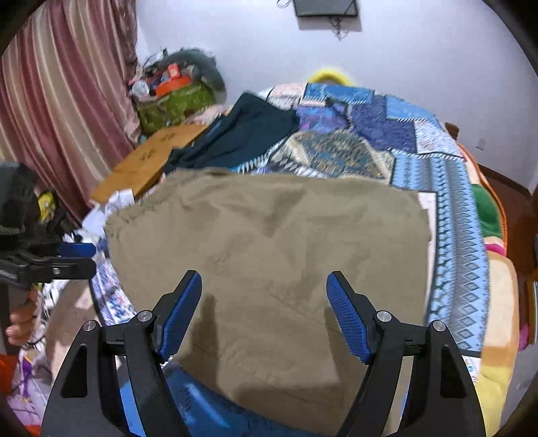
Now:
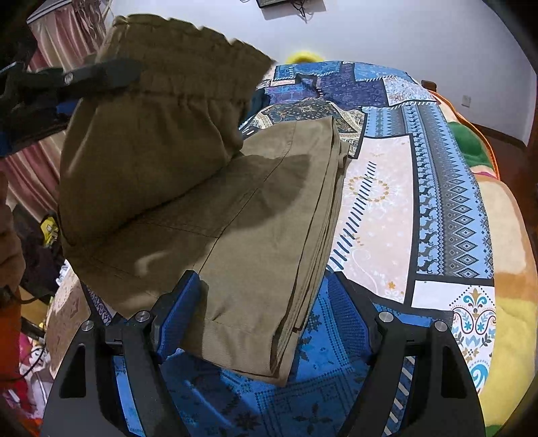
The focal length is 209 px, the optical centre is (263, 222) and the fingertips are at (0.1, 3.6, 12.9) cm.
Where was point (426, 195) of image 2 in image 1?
[444, 268]
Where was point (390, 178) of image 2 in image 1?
[413, 242]
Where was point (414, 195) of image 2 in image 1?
[433, 266]
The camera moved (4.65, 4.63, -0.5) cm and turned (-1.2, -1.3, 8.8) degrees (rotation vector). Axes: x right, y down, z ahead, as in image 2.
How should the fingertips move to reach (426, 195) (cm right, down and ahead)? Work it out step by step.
In image 1: (444, 268)
Lens distortion: too large to triangulate
Estimated depth ≈ 17.6 cm
Right of the camera ≈ 18.0 cm
Down from the camera ≈ -3.0 cm
Offset = (right, down, depth) − fingertips = (18.0, -3.0, 17.6) − (0.1, 3.6, 12.9) = (17.9, -6.6, 4.7) cm
If I closed now, would that point be between the fingertips? no
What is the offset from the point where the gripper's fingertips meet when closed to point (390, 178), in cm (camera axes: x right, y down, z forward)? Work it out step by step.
In image 1: (413, 242)
Lens distortion: too large to triangulate
Estimated depth ≈ 22.9 cm
Right of the camera ≈ 16.5 cm
Down from the camera ≈ -5.7 cm
Offset = (right, down, depth) − fingertips = (16.5, -5.7, 22.9) − (0.1, 3.6, 12.9) = (16.4, -9.3, 10.0) cm
If I closed now, would that point be between the fingertips? no
